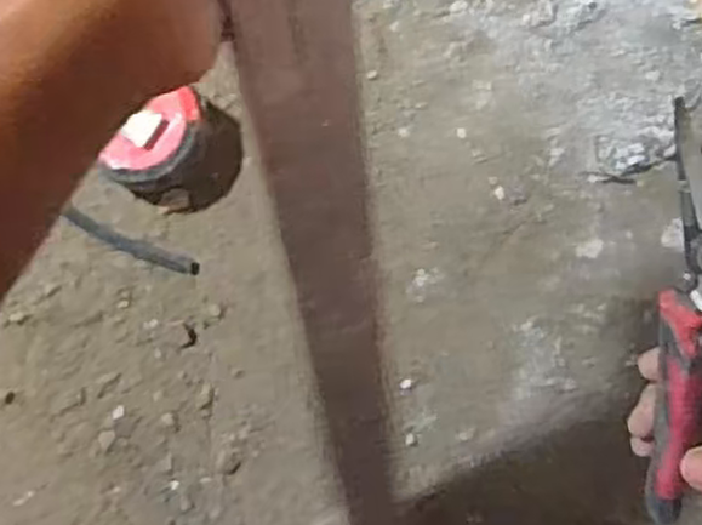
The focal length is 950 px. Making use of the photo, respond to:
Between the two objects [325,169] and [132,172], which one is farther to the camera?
[132,172]

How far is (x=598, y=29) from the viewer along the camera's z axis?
619 mm

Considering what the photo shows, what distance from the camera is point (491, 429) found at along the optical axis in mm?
603

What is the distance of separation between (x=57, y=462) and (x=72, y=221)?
147mm

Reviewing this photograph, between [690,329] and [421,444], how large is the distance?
243mm

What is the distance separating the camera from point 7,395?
62.0 cm

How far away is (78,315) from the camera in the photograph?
0.625m

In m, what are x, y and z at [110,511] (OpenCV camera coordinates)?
(-0.142, 0.149, 0.614)

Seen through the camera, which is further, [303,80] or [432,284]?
[432,284]

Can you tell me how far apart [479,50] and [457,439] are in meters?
0.255

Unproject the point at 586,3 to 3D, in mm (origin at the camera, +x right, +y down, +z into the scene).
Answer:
(159, -176, 619)

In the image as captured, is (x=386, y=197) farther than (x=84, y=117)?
Yes

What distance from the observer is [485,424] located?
603 mm

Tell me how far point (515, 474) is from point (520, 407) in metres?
0.042

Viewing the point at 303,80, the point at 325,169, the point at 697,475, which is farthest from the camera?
the point at 697,475

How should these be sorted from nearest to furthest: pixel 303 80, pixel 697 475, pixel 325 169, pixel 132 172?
pixel 303 80
pixel 325 169
pixel 697 475
pixel 132 172

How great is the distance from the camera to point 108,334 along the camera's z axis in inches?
24.50

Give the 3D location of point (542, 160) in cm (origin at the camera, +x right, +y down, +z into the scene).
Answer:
(12.6, -6.7, 61.3)

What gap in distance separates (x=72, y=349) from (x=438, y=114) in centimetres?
27.2

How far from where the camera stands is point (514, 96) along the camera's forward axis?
0.619m

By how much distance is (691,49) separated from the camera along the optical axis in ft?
2.011

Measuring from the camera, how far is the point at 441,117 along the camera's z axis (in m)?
0.621

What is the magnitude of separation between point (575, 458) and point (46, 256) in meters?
0.357
